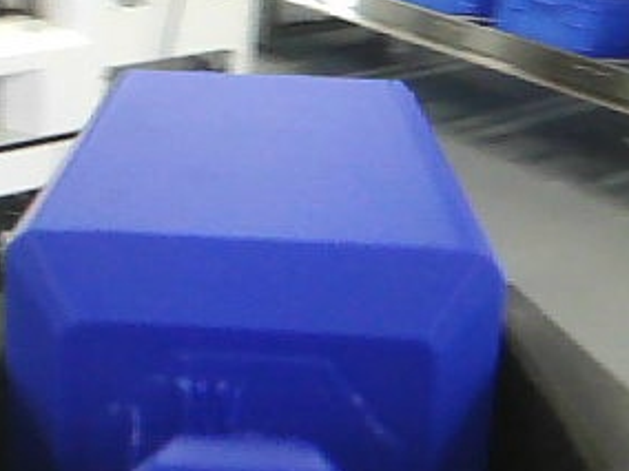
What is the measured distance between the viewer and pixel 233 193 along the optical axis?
10.4 cm

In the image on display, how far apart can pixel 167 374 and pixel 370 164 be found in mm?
35

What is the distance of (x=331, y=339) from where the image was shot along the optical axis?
0.091 metres

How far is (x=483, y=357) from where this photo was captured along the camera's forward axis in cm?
10.0

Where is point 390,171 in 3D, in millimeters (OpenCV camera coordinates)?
(8, -7, 112)

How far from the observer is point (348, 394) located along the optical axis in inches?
3.66

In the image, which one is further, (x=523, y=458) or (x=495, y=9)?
(x=495, y=9)

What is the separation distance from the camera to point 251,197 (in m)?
0.103

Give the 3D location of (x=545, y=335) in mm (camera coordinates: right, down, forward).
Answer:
(22, 9, 108)

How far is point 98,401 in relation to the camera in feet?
0.302

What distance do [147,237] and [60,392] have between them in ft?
0.048

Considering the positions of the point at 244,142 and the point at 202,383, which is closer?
the point at 202,383

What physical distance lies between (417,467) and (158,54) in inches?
84.16

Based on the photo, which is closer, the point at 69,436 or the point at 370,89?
the point at 69,436

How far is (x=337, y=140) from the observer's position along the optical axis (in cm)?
12.1

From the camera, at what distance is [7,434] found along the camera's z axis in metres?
0.099

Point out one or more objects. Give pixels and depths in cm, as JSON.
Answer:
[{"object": "block", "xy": [253, 268], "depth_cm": 9.4}]
